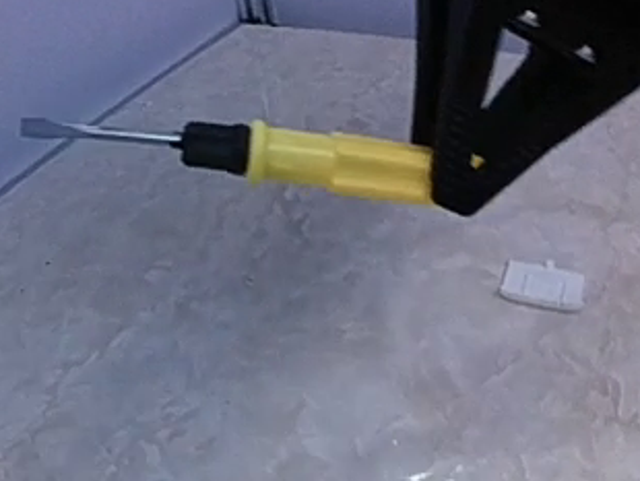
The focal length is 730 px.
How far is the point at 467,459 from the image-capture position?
32.5cm

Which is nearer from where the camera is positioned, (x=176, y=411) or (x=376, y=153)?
(x=376, y=153)

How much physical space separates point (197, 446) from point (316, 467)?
6.2cm

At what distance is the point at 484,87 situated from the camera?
0.197 m

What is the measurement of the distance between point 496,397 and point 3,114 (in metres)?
0.481

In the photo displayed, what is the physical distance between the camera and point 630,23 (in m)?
0.186

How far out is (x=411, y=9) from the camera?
785 millimetres

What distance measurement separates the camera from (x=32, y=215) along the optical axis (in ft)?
1.771

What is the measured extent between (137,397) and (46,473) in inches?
2.54

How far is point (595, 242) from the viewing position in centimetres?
43.7

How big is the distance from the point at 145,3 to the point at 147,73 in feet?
0.250

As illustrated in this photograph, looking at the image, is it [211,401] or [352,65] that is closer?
[211,401]

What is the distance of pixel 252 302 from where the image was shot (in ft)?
1.404

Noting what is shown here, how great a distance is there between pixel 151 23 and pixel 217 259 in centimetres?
38.0

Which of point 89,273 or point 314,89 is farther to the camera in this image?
point 314,89

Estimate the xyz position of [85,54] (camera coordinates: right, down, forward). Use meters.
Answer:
(-0.222, -0.183, 0.667)

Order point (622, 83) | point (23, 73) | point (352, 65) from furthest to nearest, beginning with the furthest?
point (352, 65), point (23, 73), point (622, 83)

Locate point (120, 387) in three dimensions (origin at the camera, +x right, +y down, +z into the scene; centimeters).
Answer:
(-10.9, 8.0, 38.4)

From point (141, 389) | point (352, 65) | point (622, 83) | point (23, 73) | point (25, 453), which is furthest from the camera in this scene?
point (352, 65)

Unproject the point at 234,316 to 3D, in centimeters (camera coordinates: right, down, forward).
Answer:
(-5.0, 4.4, 42.1)

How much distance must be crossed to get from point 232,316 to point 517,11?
279 mm

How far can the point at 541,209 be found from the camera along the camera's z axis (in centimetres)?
46.9

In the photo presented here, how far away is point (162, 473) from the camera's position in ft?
1.096
